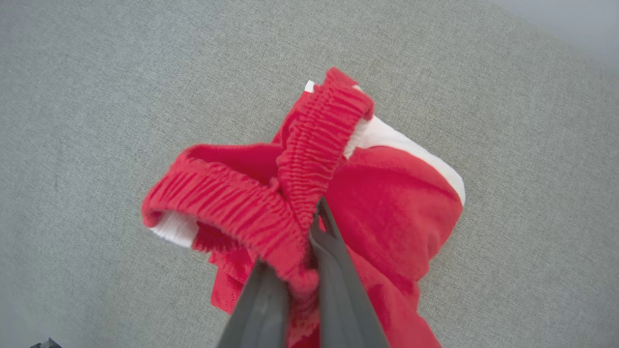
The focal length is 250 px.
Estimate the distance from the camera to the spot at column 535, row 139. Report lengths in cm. 19.0
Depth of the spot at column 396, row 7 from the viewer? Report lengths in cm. 20.8
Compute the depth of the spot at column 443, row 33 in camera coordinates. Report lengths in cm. 20.4
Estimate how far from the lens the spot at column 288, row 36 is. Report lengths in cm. 20.0
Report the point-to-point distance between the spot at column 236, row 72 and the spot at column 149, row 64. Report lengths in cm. 7.2
